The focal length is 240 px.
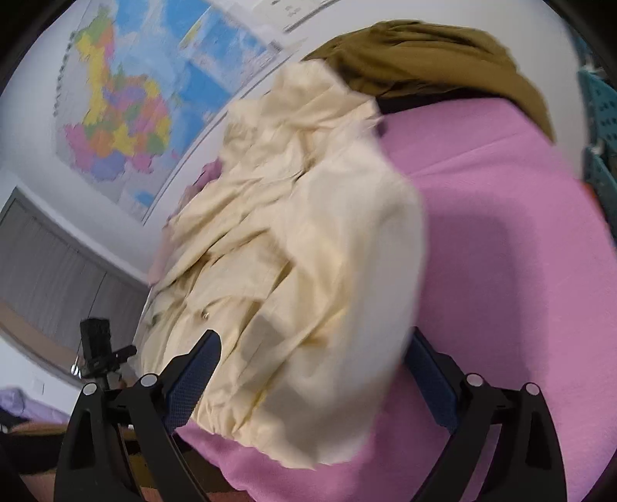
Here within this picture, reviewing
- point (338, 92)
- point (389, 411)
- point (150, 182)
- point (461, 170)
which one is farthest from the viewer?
point (150, 182)

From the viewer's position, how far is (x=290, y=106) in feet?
0.738

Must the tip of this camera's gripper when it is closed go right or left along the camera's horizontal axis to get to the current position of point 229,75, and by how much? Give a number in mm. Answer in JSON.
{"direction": "left", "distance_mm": 167}

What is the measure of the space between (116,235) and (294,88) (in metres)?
1.337

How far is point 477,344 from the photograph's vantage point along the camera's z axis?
8.3cm

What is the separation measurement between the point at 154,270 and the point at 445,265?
641 millimetres

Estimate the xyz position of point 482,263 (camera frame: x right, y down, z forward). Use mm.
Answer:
(87, 0, 96)

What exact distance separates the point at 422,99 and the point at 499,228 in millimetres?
179

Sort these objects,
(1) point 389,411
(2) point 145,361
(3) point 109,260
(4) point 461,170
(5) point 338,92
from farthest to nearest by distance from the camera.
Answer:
1. (3) point 109,260
2. (2) point 145,361
3. (5) point 338,92
4. (4) point 461,170
5. (1) point 389,411

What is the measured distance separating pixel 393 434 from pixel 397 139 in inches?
9.15

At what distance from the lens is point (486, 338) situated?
3.16 inches

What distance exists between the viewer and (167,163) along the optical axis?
1.881 feet

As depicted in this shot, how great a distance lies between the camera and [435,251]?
0.390 ft

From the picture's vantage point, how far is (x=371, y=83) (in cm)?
19.4

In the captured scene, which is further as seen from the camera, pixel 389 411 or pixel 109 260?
pixel 109 260

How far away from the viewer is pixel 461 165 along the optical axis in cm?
12.9

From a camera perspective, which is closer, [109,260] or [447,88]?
[447,88]

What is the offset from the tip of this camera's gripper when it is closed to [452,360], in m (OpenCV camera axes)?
(0.054, 0.001, -0.056)

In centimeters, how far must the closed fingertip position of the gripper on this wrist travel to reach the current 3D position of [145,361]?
30.3

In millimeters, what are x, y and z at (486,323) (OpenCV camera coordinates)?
(81, 27, 83)

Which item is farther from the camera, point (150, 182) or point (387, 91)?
point (150, 182)

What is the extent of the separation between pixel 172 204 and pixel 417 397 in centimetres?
88.8

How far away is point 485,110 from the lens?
0.131m

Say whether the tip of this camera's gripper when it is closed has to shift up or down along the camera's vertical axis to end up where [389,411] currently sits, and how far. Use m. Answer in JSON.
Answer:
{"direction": "down", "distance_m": 0.036}

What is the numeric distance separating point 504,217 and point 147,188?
92.8 cm

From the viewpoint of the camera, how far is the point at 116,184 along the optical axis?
65.9 centimetres

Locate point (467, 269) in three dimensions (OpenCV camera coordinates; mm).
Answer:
(81, 3, 101)
